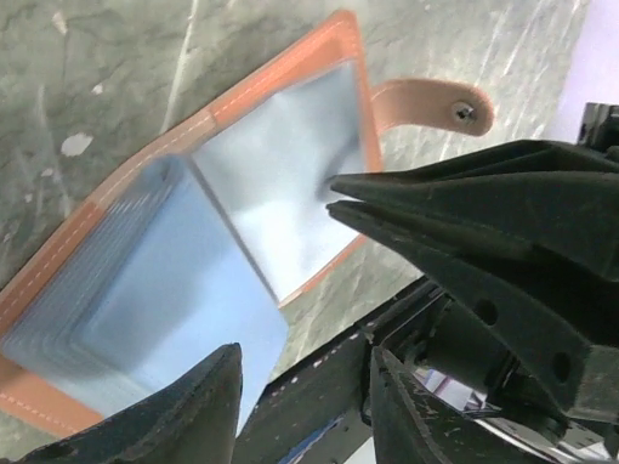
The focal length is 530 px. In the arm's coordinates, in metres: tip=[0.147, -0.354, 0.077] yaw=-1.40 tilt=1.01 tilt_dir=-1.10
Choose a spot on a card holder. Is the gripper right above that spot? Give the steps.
Card holder: at (425, 102)
Spot straight below the gripper: (201, 306)
Offset right in the picture ≈ 0.107 m
Offset up in the picture ≈ 0.042 m
Picture right, in the arm's axes = (cos(yaw), sin(yaw)) = (cos(-1.40), sin(-1.40)) = (0.170, -0.985)
Picture up, in the arm's axes = (-sin(yaw), cos(yaw)) = (0.985, 0.170)
Move = offset right × picture right + offset up × picture up = 0.107 × (0.170, -0.985) + 0.042 × (0.985, 0.170) = (0.060, -0.098) m
Goal = tip + move = (0.147, -0.354) + (0.060, -0.098) = (0.207, -0.452) m
Distance to move = √(0.060² + (-0.098)²) = 0.115 m
Lined up (within 0.02 m)? 0.115 ≥ 0.02, so no
